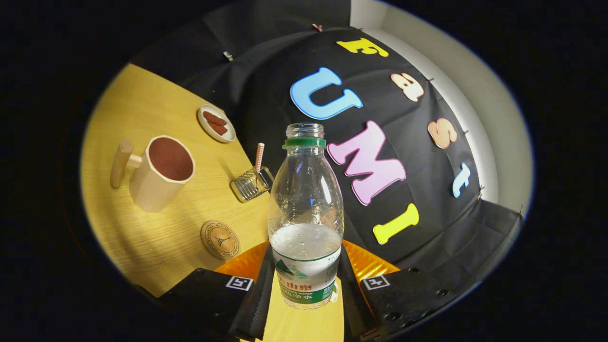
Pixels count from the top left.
| the round cork coaster at (220, 239) ↔ the small white dish at (216, 123) distance | 19.2 in |
| the spot at pixel (305, 247) ↔ the spot at pixel (383, 223) distance | 28.6 in |
| the spot at pixel (213, 158) ↔ the spot at pixel (225, 119) distance | 11.7 in |
| the spot at pixel (187, 111) ↔ the spot at pixel (326, 255) distance | 24.0 in |
| camera proximity the round cork coaster at (220, 239) vs the spot at pixel (225, 119) | the round cork coaster at (220, 239) |
| sensor-to-spot at pixel (383, 223) distance | 26.8 in |
